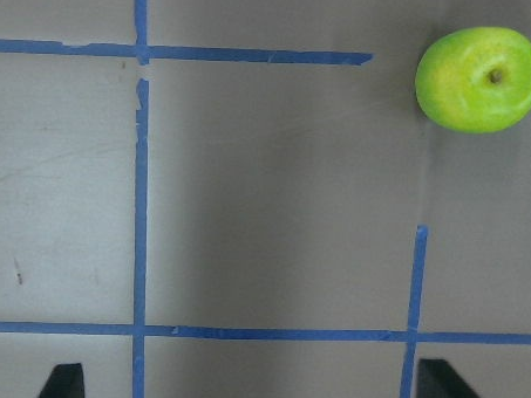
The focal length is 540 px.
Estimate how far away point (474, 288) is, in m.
0.47
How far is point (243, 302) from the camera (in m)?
0.47
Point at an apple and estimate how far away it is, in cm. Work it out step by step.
Location: (480, 80)
Edge pixels: (478, 27), (478, 132)
Size in the image = 132 − 27 = 105 px
Physical size ≈ 7.6 cm
Distance = focal length × physical size / size in the image = 540 × 7.6 / 105 = 39.1 cm
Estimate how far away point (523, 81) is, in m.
0.38
